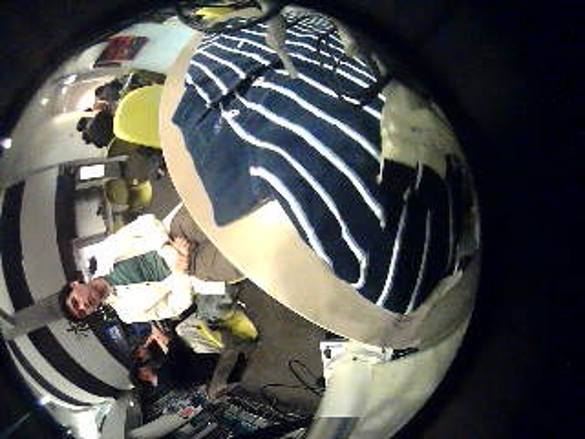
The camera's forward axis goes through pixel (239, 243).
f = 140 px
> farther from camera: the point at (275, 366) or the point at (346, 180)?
The point at (275, 366).
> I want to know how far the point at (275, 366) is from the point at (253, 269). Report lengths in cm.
188.5 centimeters.
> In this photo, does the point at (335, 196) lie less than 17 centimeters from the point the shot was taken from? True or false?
True.
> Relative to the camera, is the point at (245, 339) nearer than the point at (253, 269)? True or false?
False.
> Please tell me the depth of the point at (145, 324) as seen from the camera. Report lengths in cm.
112.5 centimeters.
